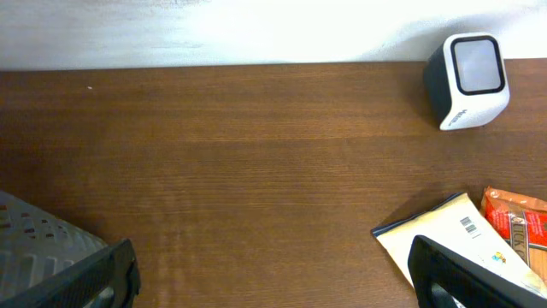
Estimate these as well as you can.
[request] Please find the distance between the long spaghetti packet located at <514, 210> and the gripper's fingertips. Report lengths in m.
[reply] About 0.416 meters
